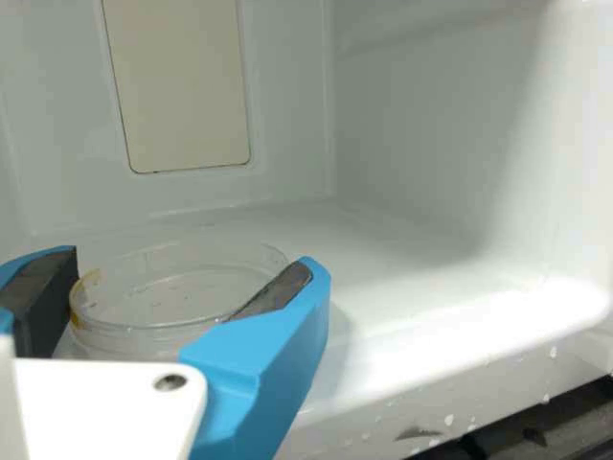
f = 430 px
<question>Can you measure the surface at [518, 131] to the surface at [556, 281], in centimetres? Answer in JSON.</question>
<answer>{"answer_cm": 7.6}</answer>
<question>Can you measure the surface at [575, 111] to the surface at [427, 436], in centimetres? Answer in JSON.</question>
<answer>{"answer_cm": 14.9}</answer>
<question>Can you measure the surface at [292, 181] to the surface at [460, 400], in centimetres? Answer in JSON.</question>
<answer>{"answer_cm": 26.5}</answer>
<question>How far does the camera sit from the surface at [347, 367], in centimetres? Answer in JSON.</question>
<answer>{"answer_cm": 15.7}</answer>
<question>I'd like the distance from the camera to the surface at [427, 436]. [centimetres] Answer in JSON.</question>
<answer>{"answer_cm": 16.1}</answer>
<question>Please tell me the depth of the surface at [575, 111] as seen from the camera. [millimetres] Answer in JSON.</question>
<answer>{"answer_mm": 188}</answer>
